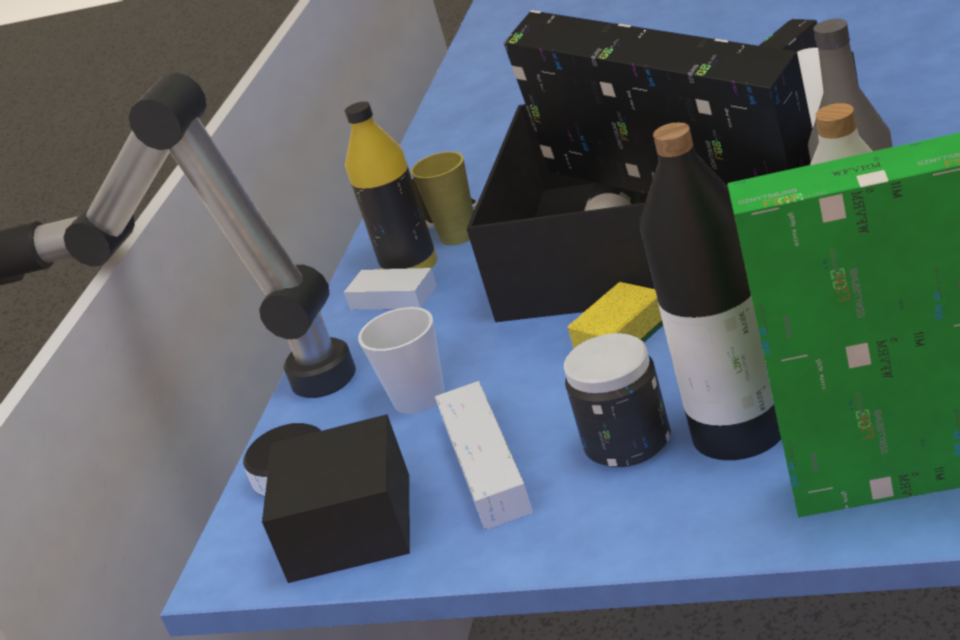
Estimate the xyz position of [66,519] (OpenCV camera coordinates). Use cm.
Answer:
(-42.3, 20.4, 164.1)

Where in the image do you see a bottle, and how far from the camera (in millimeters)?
(706, 303), 1357 millimeters

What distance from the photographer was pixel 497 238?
5.576ft

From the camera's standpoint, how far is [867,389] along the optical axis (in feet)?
4.207

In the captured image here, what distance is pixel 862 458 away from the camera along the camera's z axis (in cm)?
131.8

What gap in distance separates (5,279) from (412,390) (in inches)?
21.21

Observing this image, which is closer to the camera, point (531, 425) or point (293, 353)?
point (531, 425)

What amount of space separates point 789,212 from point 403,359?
20.45 inches

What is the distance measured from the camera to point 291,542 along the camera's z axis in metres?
1.438

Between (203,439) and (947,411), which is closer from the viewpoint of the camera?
(947,411)

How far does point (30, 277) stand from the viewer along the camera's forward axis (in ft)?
14.952

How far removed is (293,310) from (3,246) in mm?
363

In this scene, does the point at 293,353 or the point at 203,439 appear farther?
the point at 203,439

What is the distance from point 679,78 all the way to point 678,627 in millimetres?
1305

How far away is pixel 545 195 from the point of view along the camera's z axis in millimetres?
1984

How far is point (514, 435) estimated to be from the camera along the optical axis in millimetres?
1567

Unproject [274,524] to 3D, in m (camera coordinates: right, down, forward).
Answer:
(-0.183, 0.182, 1.427)

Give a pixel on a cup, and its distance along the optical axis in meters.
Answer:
(445,194), 1.898 meters

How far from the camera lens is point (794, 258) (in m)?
1.223
